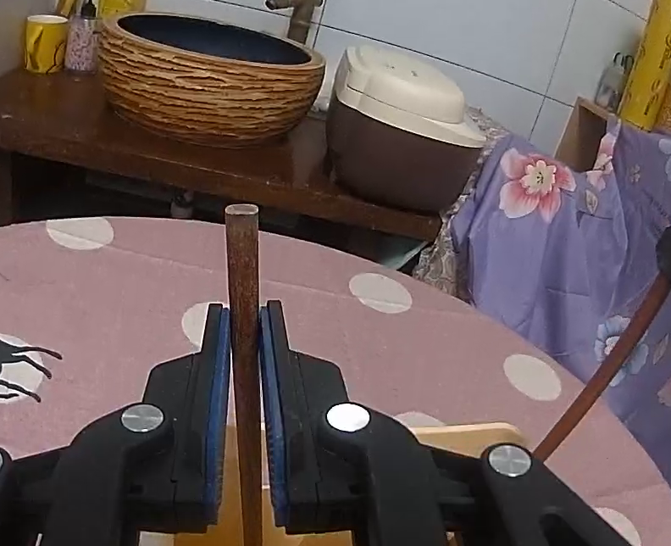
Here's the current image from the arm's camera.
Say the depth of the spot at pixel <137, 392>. 34.7 cm
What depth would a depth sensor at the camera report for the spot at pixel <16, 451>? 26.7 cm
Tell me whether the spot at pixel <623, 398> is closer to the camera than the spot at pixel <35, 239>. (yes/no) No
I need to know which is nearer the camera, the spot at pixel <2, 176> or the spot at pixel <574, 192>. The spot at pixel <2, 176>
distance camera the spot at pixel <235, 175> 68.8 cm
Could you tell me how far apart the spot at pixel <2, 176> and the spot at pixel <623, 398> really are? 111.2 cm
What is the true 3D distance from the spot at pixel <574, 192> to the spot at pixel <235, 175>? 53.9 cm
